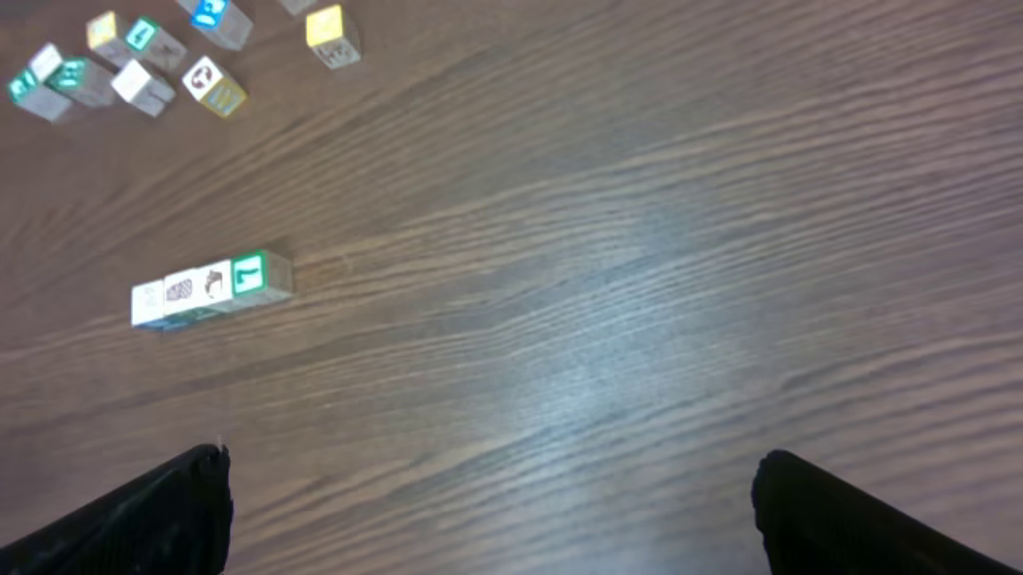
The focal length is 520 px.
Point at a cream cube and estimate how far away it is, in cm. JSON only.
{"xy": [331, 32], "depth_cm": 40.0}
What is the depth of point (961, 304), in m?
0.28
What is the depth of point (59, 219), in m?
0.48
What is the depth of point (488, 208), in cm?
36.7
